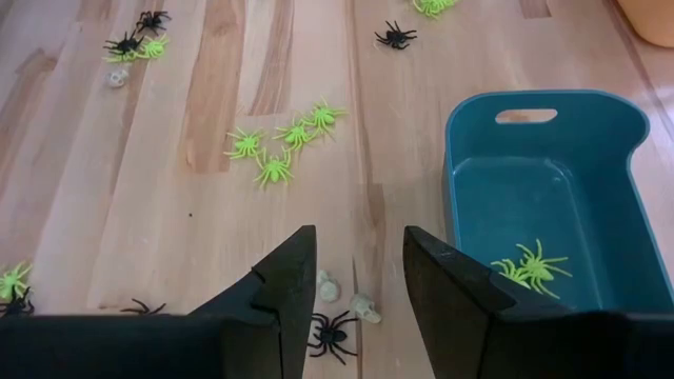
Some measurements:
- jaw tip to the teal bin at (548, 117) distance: 16.3 centimetres.
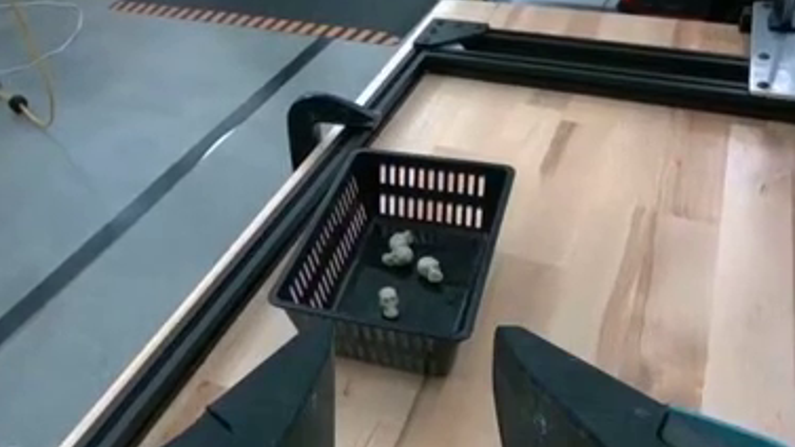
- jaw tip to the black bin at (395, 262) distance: 34.3 centimetres.
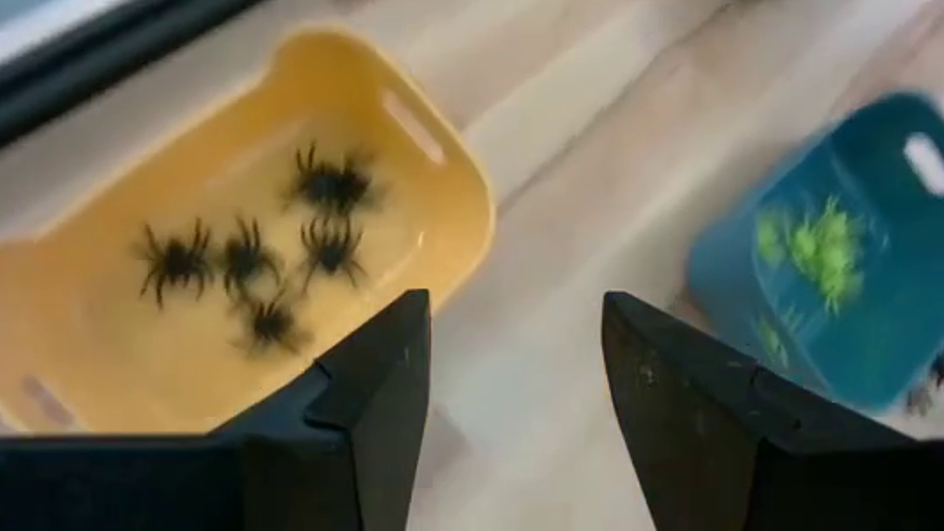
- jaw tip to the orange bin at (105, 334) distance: 17.1 centimetres.
